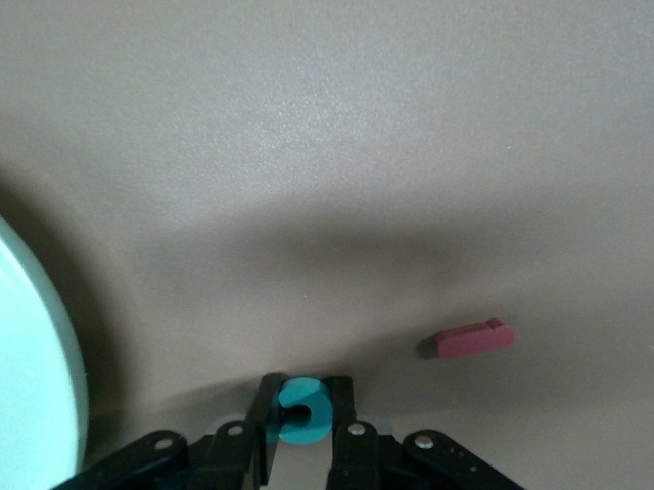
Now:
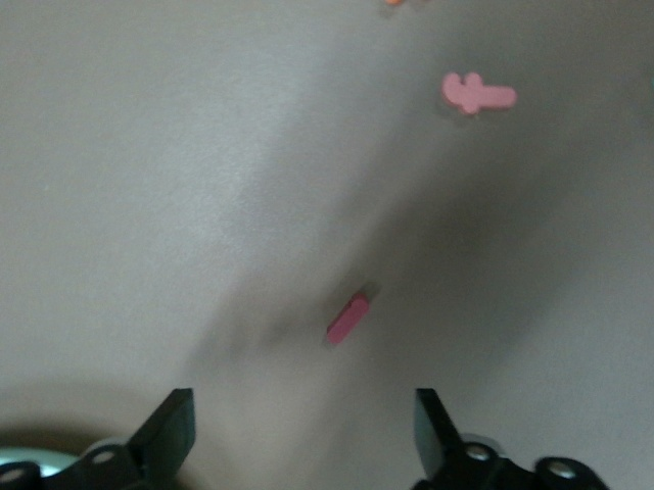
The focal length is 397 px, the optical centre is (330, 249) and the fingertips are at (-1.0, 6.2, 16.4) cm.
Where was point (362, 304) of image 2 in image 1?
[509, 334]
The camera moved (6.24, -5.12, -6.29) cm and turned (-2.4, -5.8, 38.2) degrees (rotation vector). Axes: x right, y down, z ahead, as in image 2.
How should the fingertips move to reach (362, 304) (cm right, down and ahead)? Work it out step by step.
In image 1: (509, 334)
Lens distortion: small
Without the rotation = (509, 334) rotated by (2.4, 5.8, -38.2) degrees = (567, 173)
Parallax in x = 567 - 362 = 205 px
Pixels from centre = 567 - 330 = 237 px
Depth = (focal length * move right - pixels from centre * move ahead) / parallax = (397 * 6.24 - 237 * (-6.29)) / 205 = (2477.28 - (-1490.73)) / 205 = 3968.01 / 205 = 19.4 cm
Right of the camera = (x - centre x) * depth / focal length = (362 - 330) * 19.4 / 397 = 1.6 cm
Down from the camera = (y - centre y) * depth / focal length = (304 - 249) * 19.4 / 397 = 2.7 cm
From the fingertips = (right, down, depth) - fingertips = (1.6, 2.7, 19.4) - (-1.0, 6.2, 16.4) = (2.6, -3.5, 3.0) cm
Between the fingers? no
